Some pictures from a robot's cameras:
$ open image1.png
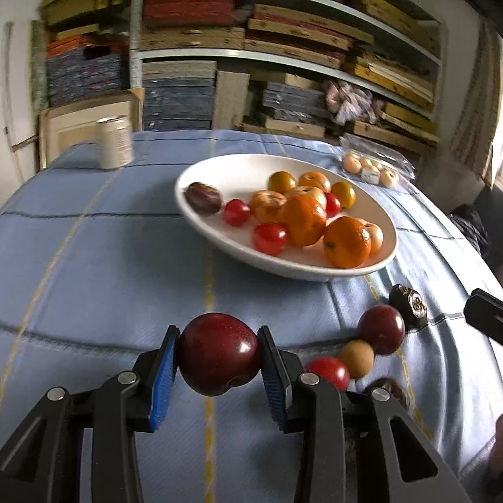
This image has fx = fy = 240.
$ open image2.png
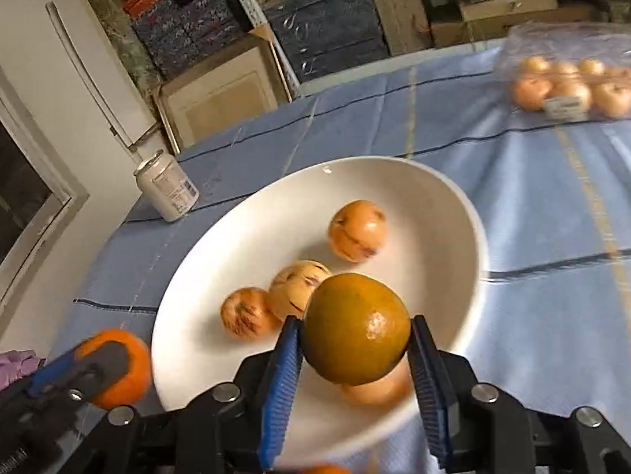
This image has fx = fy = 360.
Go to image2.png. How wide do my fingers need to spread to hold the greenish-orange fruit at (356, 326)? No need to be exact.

I'd put it at 3 cm.

